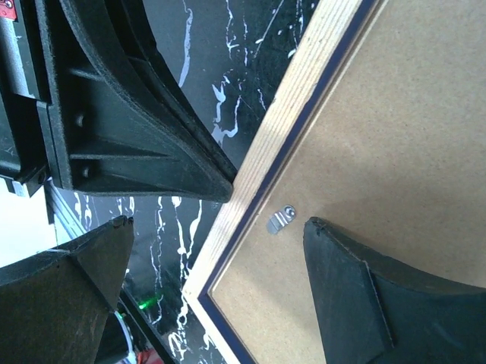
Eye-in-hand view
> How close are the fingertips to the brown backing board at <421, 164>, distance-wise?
0.085 m.
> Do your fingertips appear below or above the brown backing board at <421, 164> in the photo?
Below.
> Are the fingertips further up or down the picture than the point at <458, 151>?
Down.
